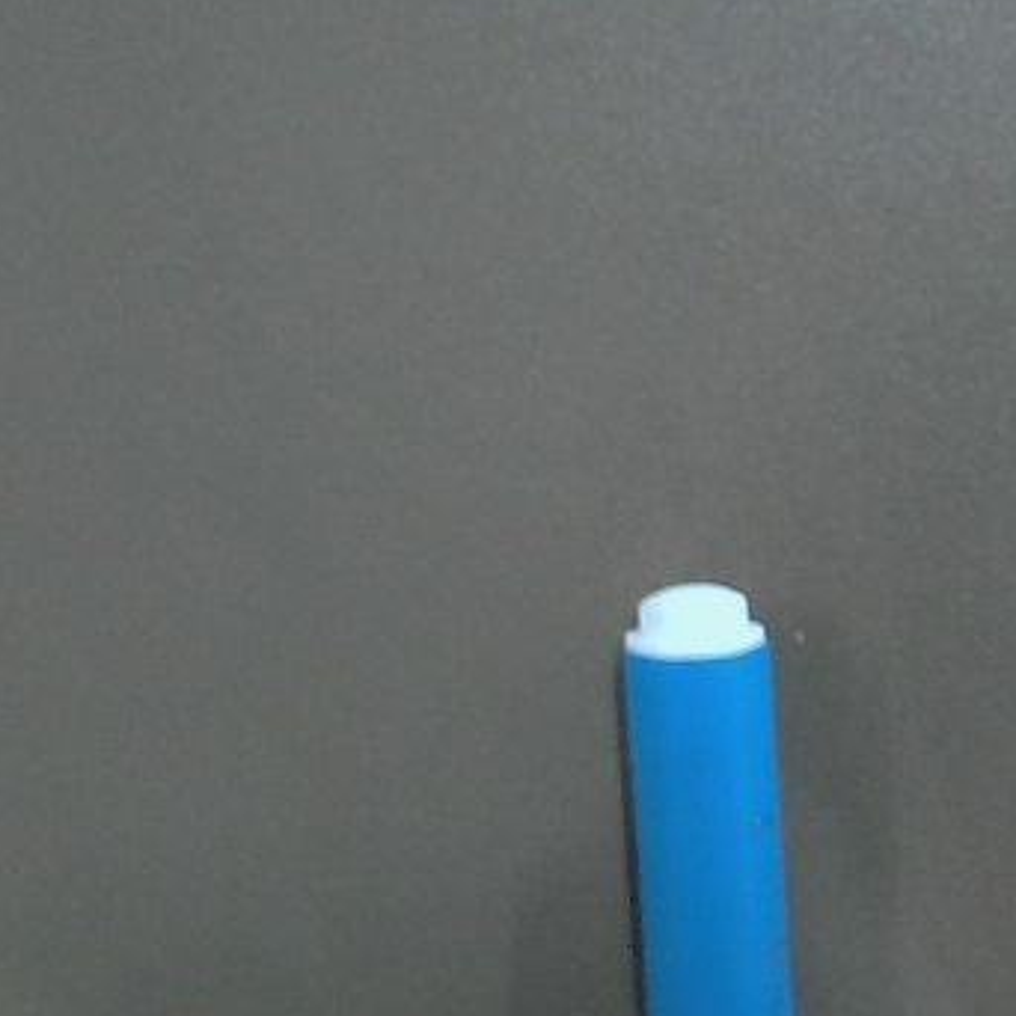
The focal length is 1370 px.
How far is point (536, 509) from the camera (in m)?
0.155
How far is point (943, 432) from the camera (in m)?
0.155
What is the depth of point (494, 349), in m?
0.157
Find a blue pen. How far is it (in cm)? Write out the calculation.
Position in the image: (696, 663)
Opposite edges: (633, 830), (778, 821)
Apparent size = √((778 − 633)² + (830 − 821)²) = 145 px
Real size ≈ 1.5 cm
Depth = focal length × real size ÷ apparent size = 1370 × 1.5 ÷ 145 = 14.2 cm
